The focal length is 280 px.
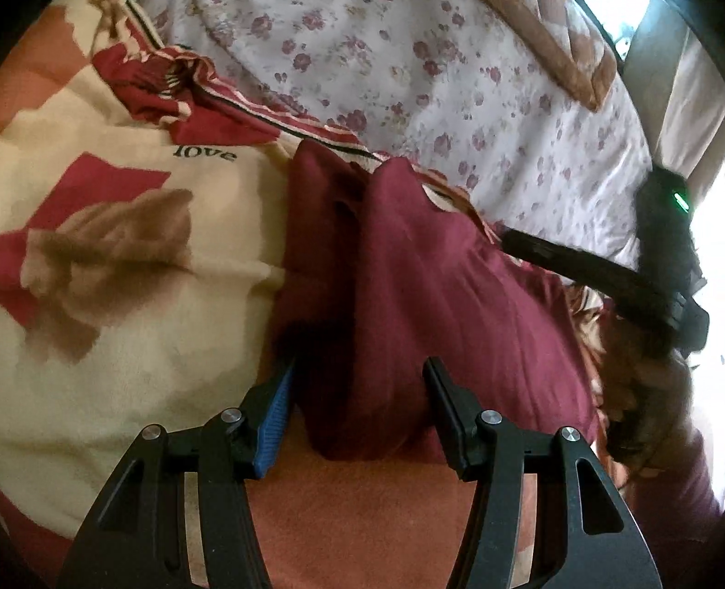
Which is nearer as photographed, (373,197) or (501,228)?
(373,197)

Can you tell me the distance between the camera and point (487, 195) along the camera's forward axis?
35.8 centimetres

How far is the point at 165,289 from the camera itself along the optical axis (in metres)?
0.104

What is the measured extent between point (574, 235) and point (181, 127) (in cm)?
66.2

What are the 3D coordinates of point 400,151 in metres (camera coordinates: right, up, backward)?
(0.045, 0.167, -0.301)

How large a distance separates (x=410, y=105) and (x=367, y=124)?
57 mm

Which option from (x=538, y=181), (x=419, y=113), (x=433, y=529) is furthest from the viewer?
(x=538, y=181)

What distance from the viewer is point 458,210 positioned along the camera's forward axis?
34.7 cm

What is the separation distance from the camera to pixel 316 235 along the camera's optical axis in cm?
15.6

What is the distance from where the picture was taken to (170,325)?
0.099 meters

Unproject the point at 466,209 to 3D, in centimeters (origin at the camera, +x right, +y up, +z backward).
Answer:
(13.8, 11.3, -34.7)

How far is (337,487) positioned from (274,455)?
0.044 metres

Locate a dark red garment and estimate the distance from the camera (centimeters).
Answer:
(433, 308), 15.6 centimeters

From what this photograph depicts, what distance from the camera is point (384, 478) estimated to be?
4.47 inches

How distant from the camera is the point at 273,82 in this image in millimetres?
223

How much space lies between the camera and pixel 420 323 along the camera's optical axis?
145 millimetres

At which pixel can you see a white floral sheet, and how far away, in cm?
[456,87], 27.0 cm

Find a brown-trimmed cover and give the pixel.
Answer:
[580, 55]

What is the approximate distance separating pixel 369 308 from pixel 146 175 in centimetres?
17.4

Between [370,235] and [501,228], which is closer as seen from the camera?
[370,235]
